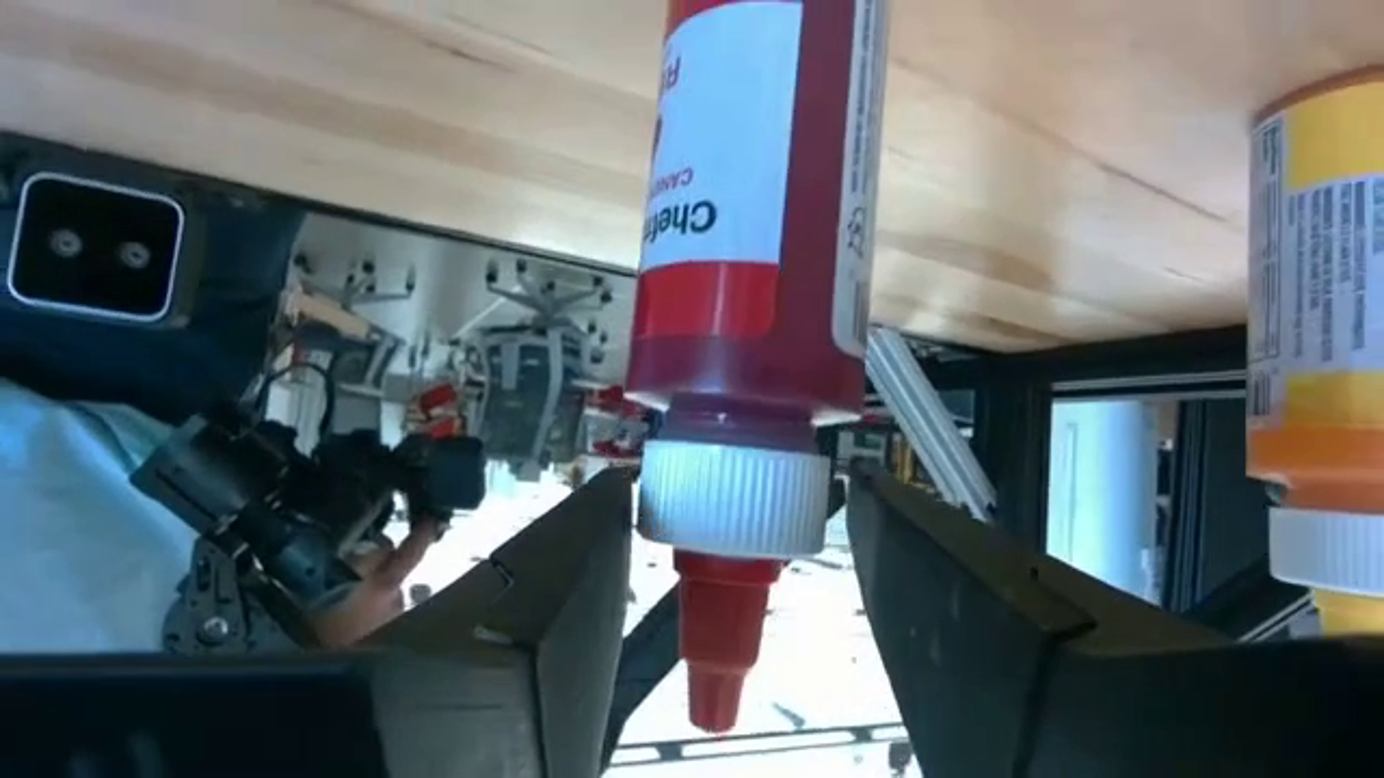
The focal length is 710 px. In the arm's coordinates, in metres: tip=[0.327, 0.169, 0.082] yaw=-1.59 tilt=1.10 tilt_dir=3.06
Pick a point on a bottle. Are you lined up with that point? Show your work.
Bottle: at (744, 325)
Where the gripper would land, going straight down: above the image
Error right in the image: about -0.006 m
Error up in the image: about 0.021 m (as if seen from straight overhead; perspective puts the point's pixel below the landing spot)
Image right, in the arm's axes = (cos(yaw), sin(yaw)) = (cos(-1.59), sin(-1.59)) = (-0.019, -1.000)
Image up, in the arm's axes = (-sin(yaw), cos(yaw)) = (1.000, -0.019)
Move = error right * image right + error up * image up = -0.006 * (-0.019, -1.000) + 0.021 * (1.000, -0.019) = (0.021, 0.006) m
Target = tip + move = (0.327, 0.169) + (0.021, 0.006) = (0.348, 0.175) m
Distance to move = sqrt(0.021^2 + 0.006^2) = 0.022 m
Lined up (within 0.02 m)? 0.022 >= 0.02, so no
